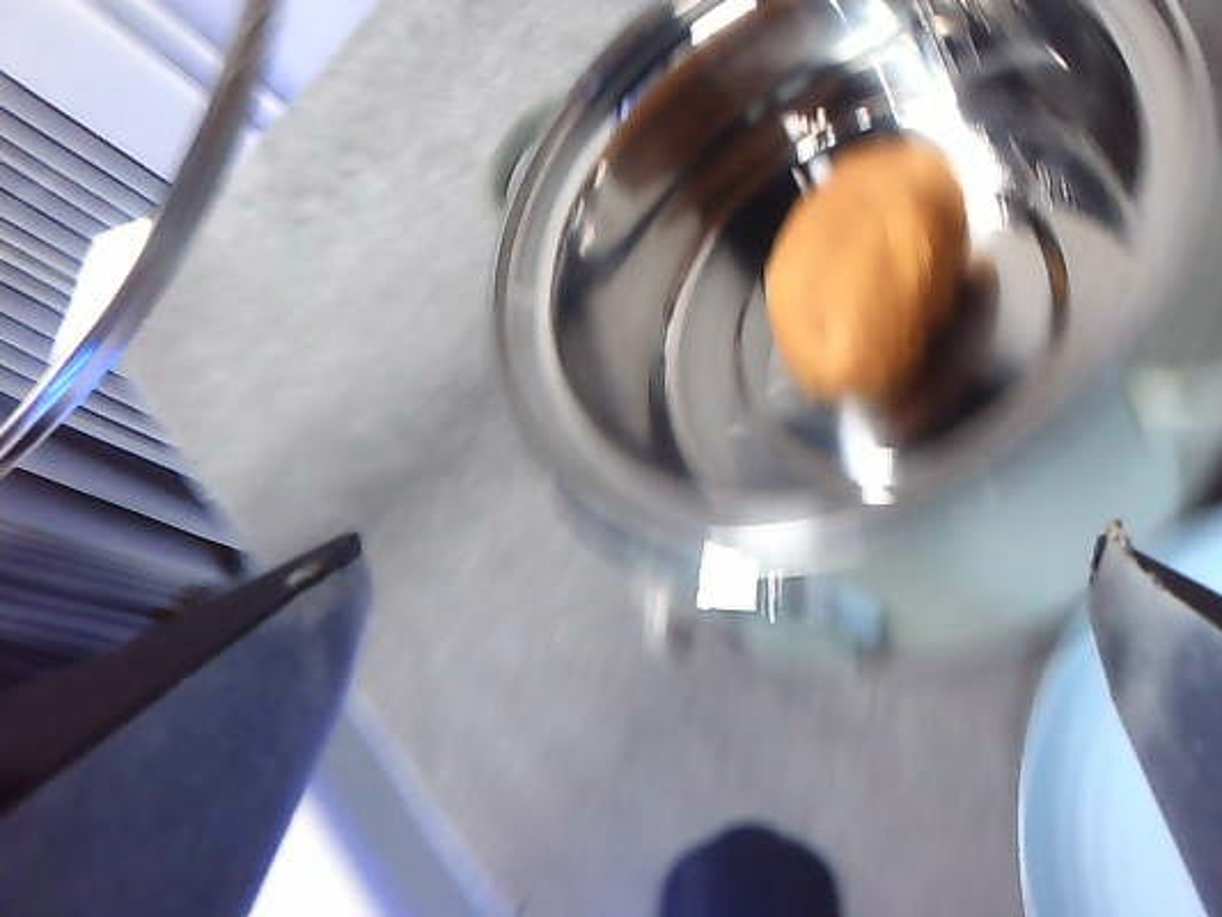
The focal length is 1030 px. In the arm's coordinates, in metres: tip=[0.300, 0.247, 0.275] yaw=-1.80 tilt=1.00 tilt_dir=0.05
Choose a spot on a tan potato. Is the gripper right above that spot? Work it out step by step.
Tan potato: pixel (867, 262)
Going straight down, the gripper lands at: (1035, 841)
Offset right in the image ≈ -0.015 m
Offset up in the image ≈ 0.165 m
Image right, in the arm's axes = (cos(yaw), sin(yaw)) = (cos(-1.80), sin(-1.80)) = (-0.227, -0.974)
Image up, in the arm's axes = (-sin(yaw), cos(yaw)) = (0.974, -0.227)
Move = offset right × image right + offset up × image up = -0.015 × (-0.227, -0.974) + 0.165 × (0.974, -0.227) = (0.164, -0.023) m
Goal = tip + move = (0.300, 0.247) + (0.164, -0.023) = (0.464, 0.224) m
Length of the move = √(0.164² + (-0.023)²) = 0.166 m
Lined up (within 0.02 m)? 0.166 ≥ 0.02, so no
